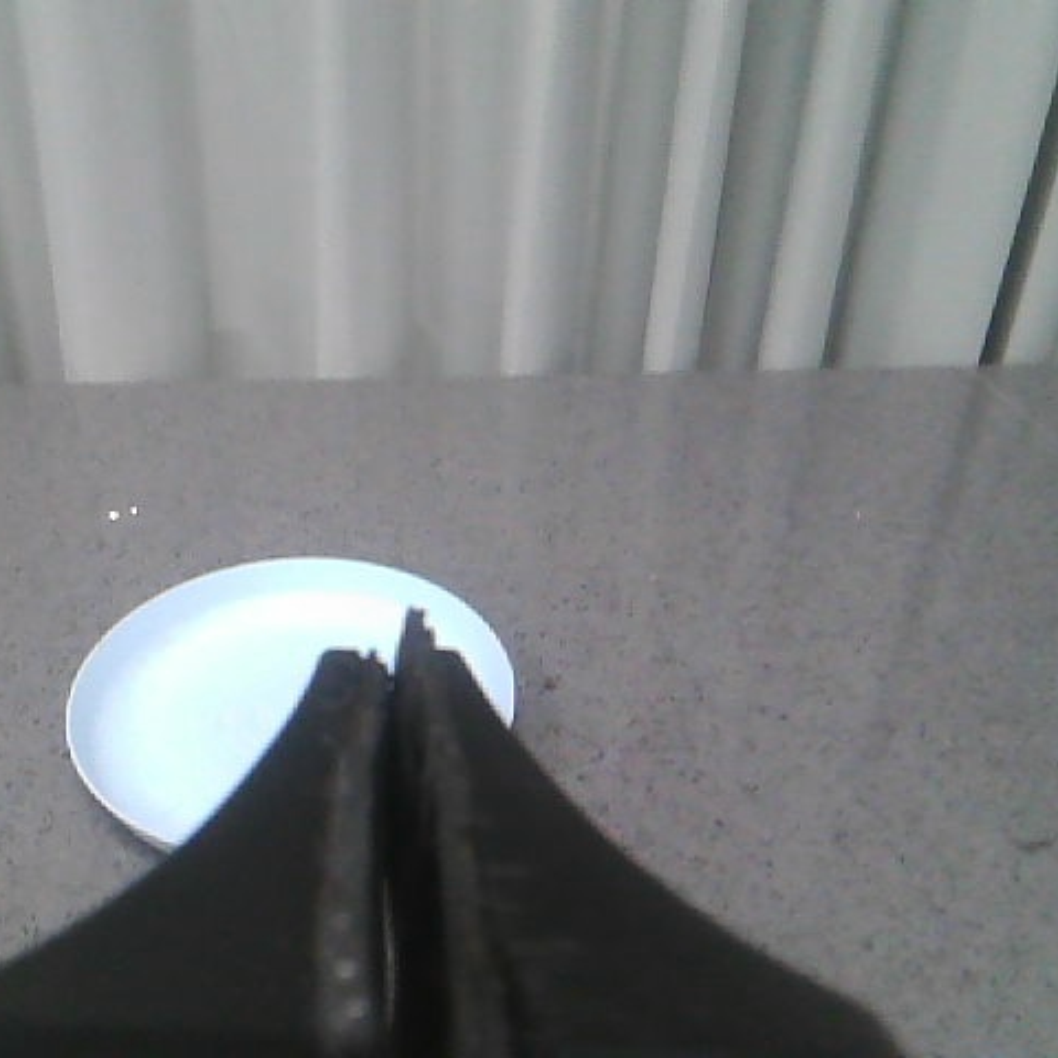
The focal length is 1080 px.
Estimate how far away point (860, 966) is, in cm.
35.9
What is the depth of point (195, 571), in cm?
56.1
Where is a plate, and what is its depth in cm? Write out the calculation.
Pixel: (181, 695)
Endpoints: (72, 753), (471, 606)
Apparent size = √((471 - 72)² + (753 - 606)²) = 425 px
True size ≈ 18.3 cm
Distance = focal length × true size / apparent size = 1080 × 18.3 / 425 = 46.5 cm
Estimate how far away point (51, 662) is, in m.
0.50
